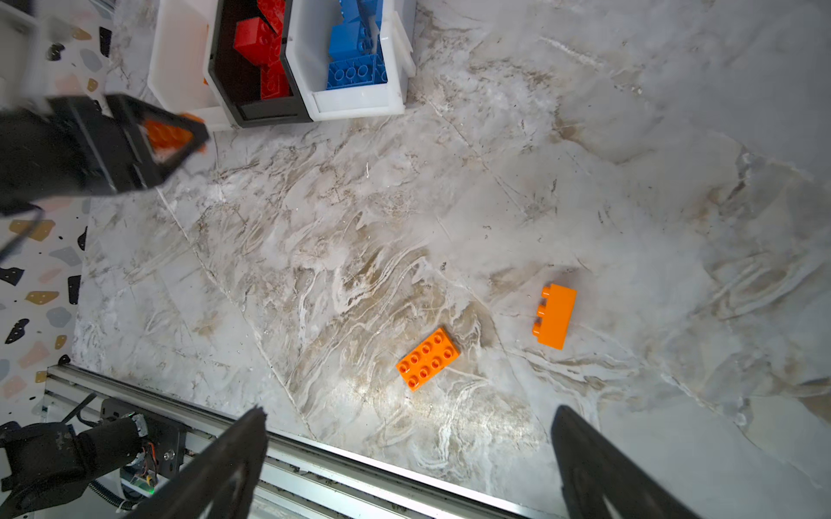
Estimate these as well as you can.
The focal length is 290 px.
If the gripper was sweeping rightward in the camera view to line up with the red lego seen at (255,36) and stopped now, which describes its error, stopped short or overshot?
overshot
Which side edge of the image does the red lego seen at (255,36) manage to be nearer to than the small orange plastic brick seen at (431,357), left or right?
left
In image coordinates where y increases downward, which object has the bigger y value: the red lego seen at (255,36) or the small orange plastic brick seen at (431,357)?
the small orange plastic brick
